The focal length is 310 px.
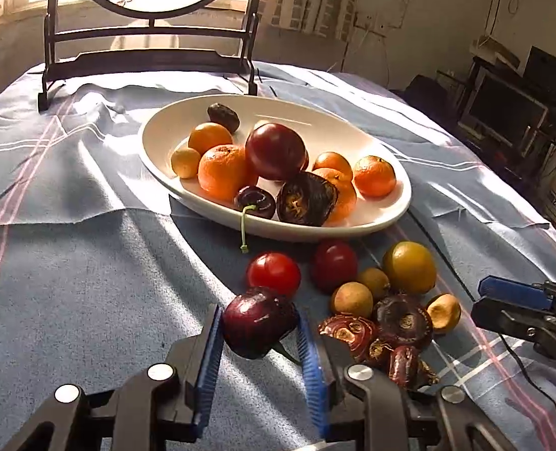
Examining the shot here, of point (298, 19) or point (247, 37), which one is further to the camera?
point (298, 19)

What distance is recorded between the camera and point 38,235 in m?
0.17

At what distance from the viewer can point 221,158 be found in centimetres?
21.8

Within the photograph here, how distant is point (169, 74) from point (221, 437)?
1.944 ft

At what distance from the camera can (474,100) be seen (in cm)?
137.9

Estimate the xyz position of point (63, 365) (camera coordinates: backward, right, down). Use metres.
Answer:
(-0.116, -0.106, 0.070)

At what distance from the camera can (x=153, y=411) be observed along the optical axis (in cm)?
6.1

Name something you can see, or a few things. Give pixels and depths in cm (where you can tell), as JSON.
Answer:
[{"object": "dark red cherry", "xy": [260, 322], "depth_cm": 10.6}, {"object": "white oval plate", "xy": [384, 210]}, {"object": "yellow-green round fruit", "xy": [409, 268], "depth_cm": 19.4}, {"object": "blue striped cloth", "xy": [35, 260], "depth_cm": 15.6}]

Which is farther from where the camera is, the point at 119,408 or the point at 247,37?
the point at 247,37

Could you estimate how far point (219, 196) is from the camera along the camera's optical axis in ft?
0.73

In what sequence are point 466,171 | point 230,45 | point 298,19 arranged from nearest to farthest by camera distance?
point 466,171 → point 298,19 → point 230,45

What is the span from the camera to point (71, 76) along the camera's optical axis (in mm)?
385

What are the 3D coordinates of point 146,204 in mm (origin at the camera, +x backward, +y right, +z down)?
(-212, -96, -16)

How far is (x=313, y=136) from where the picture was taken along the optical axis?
0.37 meters

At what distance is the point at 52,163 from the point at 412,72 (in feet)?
5.46

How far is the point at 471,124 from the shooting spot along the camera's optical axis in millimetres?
1427

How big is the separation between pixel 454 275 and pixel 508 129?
153.5 cm

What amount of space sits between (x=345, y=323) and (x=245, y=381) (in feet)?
0.20
